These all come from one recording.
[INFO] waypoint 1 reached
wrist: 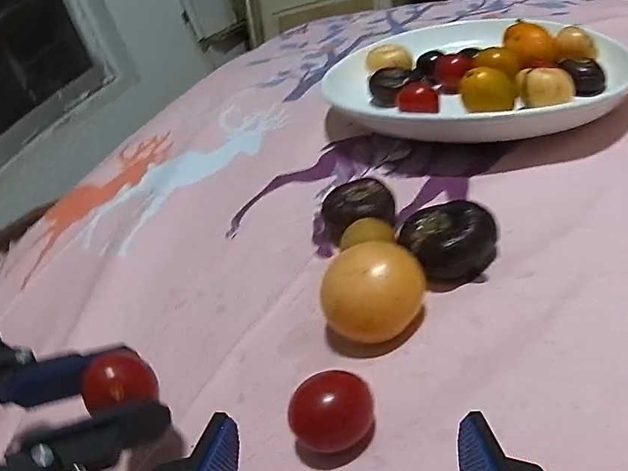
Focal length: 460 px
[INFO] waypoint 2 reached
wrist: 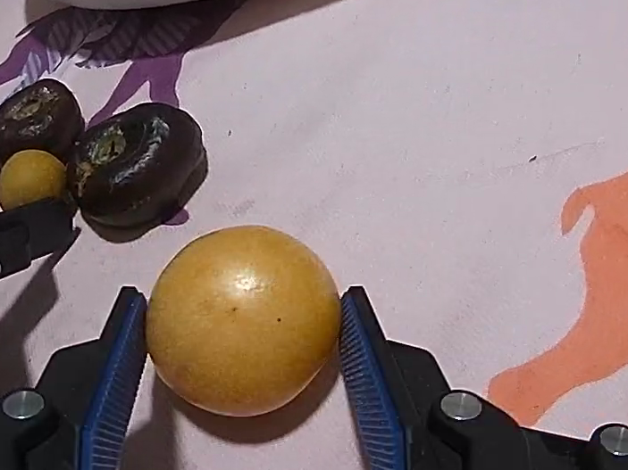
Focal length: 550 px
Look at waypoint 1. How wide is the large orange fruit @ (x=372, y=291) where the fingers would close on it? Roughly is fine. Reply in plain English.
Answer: The width of the large orange fruit @ (x=372, y=291) is 0.04 m.
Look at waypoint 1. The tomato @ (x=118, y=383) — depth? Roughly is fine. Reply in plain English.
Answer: The tomato @ (x=118, y=383) is at a depth of 0.14 m.
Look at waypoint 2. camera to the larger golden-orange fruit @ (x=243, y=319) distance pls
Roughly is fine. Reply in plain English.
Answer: The depth of the larger golden-orange fruit @ (x=243, y=319) is 0.11 m.
